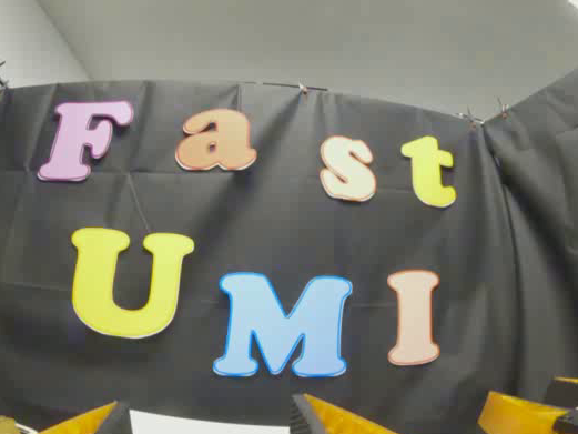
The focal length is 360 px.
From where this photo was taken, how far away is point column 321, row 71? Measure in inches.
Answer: Maybe 102.4 in.
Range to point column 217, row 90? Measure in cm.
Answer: 122.4 cm or so.
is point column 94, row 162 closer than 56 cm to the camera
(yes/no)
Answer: No.
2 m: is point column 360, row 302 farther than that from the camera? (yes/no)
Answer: No.
